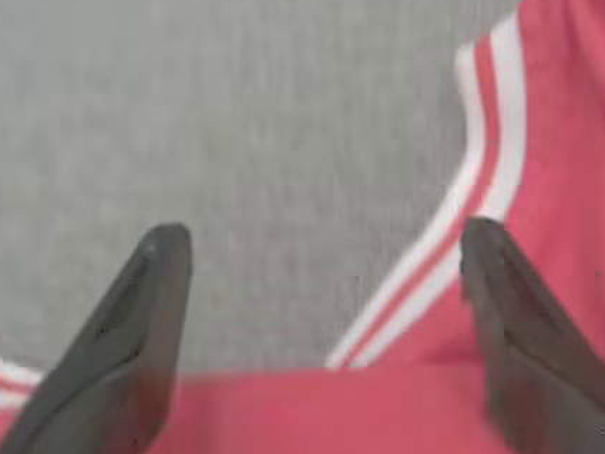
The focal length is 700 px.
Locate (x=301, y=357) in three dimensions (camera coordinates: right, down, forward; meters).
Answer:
(0.000, 0.023, 0.127)

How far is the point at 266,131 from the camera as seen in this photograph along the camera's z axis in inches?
5.56

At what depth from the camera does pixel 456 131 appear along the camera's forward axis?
5.20 inches

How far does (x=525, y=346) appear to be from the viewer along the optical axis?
79 millimetres

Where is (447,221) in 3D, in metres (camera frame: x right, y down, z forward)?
(0.027, -0.001, 0.126)

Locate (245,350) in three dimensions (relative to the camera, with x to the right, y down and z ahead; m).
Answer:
(-0.010, 0.022, 0.128)

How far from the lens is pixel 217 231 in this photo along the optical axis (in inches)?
5.37

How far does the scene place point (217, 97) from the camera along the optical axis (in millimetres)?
147

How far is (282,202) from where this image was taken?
0.135 meters

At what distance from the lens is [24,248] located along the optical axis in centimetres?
14.6

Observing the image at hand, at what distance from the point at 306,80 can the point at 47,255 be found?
6.4cm

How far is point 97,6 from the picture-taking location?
0.543 ft

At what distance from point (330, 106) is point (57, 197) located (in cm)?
6.1

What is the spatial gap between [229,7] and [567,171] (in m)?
0.082

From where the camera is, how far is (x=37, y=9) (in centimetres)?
17.0
